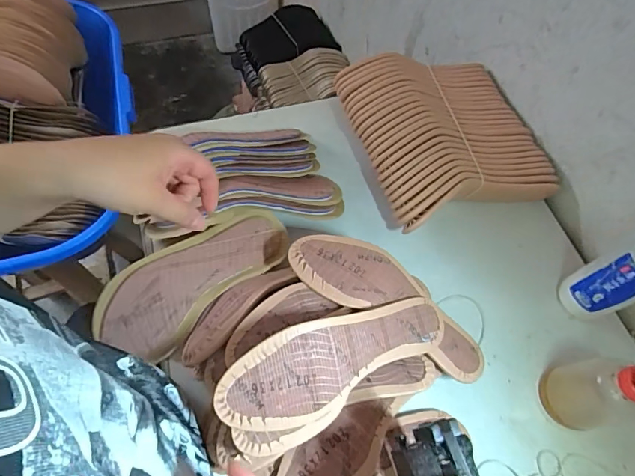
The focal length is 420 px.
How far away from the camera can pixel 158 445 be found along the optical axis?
1.020 ft

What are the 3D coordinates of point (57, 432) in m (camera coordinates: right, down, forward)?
(-0.125, 0.093, 0.202)

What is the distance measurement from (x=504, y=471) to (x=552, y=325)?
0.567 ft

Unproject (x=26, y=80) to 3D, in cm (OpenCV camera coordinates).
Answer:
(-40.9, -22.2, 59.3)

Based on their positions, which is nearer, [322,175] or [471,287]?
[471,287]

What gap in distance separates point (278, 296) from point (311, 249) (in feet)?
0.201

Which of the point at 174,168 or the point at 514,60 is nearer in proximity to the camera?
the point at 174,168

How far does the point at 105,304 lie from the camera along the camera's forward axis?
0.467 metres

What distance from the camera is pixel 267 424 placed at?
0.345 m

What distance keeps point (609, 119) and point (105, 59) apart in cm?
78.2

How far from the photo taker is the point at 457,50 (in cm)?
67.2

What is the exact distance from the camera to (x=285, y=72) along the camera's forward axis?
1.101 metres

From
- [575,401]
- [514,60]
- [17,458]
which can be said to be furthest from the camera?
[514,60]

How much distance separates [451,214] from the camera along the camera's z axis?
21.79 inches

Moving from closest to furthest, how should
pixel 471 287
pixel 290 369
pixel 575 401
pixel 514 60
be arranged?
pixel 290 369 → pixel 575 401 → pixel 471 287 → pixel 514 60

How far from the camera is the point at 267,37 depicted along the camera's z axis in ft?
4.044

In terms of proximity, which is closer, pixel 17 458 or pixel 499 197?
pixel 17 458

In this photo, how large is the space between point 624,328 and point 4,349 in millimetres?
576

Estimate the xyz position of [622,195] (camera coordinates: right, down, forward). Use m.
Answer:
(0.334, -0.046, 0.461)

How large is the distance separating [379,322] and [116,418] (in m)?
0.224

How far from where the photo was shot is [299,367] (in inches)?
13.69

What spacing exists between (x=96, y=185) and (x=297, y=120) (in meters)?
0.358

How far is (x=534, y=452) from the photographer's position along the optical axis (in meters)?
0.430
